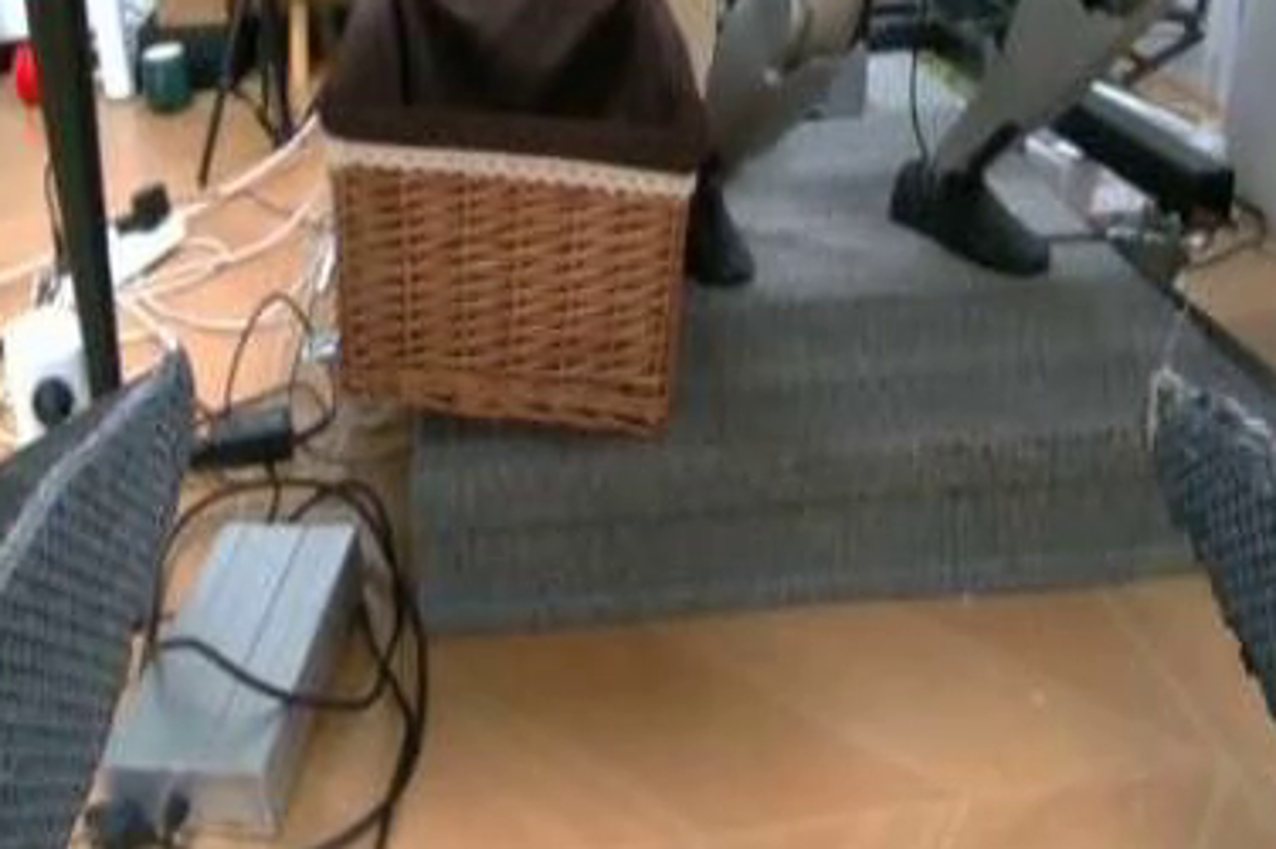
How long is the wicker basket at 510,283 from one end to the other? around 0.288 m
